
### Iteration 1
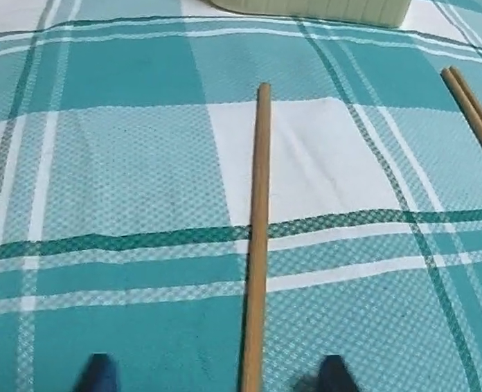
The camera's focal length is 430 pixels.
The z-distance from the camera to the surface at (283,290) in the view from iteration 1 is 14.5 centimeters.

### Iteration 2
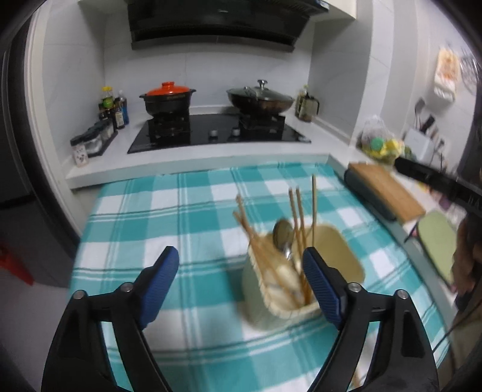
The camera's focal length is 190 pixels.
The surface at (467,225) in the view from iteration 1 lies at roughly 18.1 centimeters from the camera.

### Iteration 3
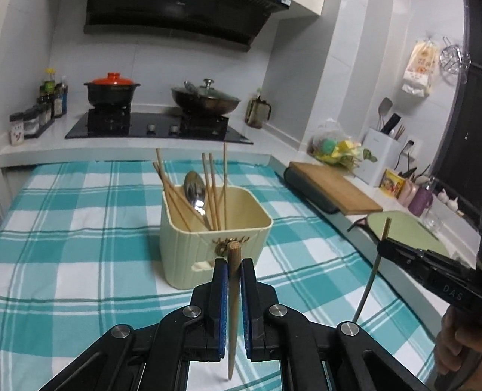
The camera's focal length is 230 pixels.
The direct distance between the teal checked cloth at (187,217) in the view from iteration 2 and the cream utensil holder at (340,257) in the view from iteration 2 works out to 34.9 centimeters.
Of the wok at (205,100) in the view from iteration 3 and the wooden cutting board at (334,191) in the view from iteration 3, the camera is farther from the wok.
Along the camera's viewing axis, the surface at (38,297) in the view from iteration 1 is 13.0 centimeters out.
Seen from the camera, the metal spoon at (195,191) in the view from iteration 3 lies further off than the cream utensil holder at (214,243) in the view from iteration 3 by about 6.9 centimeters.
